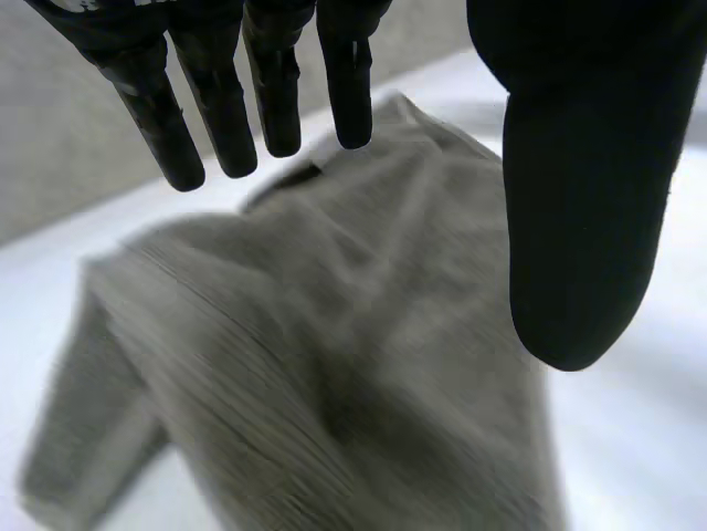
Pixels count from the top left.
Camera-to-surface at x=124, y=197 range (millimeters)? 709 mm
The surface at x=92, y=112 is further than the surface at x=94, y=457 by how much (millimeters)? 447 mm
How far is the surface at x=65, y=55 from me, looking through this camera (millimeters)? 624 mm
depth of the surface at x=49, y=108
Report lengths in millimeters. 635 mm
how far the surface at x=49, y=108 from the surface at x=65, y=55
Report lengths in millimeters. 80 mm
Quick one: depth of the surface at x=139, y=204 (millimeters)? 660 mm
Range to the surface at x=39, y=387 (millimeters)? 335 mm
